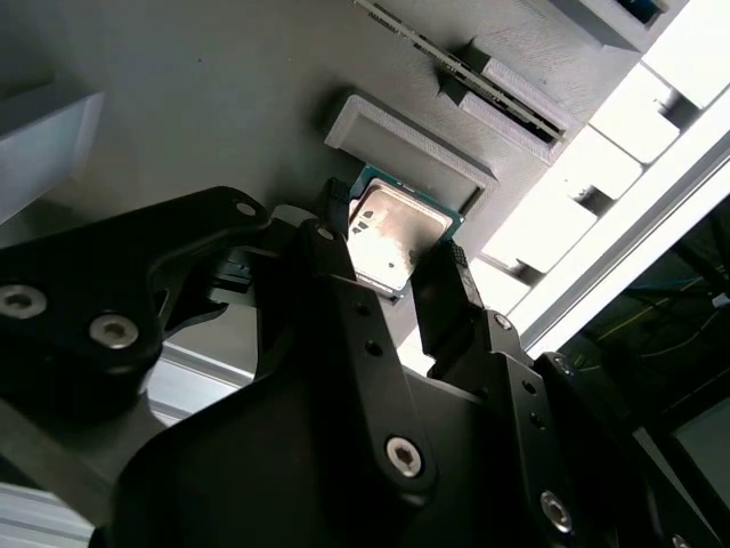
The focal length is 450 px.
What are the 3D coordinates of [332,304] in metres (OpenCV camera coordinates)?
(-0.006, 0.006, 0.088)

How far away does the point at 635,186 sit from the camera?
174 mm

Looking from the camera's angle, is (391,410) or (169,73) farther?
(169,73)

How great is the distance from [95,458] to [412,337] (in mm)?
161

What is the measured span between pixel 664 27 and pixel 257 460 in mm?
140

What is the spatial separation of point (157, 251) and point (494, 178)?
0.110 metres

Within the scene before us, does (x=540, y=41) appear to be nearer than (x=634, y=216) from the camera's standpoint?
Yes

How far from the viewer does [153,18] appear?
5.17 inches

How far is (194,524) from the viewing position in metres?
0.052

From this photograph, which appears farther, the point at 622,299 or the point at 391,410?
the point at 622,299

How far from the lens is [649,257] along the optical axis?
190mm

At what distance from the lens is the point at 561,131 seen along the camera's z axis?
130 millimetres

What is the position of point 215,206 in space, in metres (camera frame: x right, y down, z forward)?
(-0.035, -0.015, 0.106)

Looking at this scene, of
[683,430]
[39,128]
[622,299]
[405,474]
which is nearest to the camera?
[405,474]

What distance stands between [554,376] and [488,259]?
0.286ft

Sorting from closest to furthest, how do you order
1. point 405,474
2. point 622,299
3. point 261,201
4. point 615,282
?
point 405,474
point 261,201
point 615,282
point 622,299

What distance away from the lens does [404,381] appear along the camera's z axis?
3.09 inches

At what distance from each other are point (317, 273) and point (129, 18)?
101 mm

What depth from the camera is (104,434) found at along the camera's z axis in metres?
0.063

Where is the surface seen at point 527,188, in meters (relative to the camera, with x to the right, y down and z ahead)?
(0.059, -0.030, 0.163)

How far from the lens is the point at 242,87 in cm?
14.2

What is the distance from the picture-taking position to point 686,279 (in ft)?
3.933

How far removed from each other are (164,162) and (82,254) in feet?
0.290
